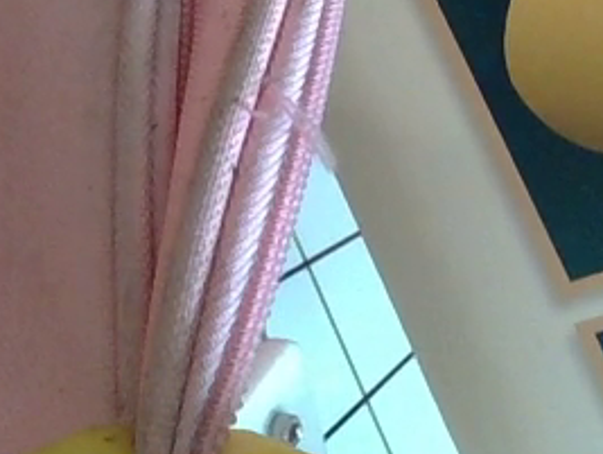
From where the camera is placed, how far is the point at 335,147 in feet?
2.50

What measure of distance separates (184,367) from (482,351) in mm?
705

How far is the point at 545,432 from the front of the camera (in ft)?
2.49

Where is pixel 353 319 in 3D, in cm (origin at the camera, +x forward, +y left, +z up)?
(66.6, -3.5, -6.5)

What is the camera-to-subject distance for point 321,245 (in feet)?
2.18

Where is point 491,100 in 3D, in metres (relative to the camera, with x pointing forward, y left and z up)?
(0.725, -0.145, 0.100)

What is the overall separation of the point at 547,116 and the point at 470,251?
123 millimetres

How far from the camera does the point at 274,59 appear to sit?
9.1cm

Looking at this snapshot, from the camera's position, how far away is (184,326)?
8.3cm

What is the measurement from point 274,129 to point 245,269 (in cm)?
1.5

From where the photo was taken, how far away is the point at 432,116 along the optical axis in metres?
0.74

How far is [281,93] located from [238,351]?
0.085 ft

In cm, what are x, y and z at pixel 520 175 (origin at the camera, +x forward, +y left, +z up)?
(72.8, -16.6, 4.2)

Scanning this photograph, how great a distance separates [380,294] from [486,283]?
0.313ft

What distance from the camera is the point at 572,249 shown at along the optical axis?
0.72m

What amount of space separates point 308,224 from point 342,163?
10.7cm

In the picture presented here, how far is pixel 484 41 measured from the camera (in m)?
0.72

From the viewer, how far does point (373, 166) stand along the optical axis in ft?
2.52
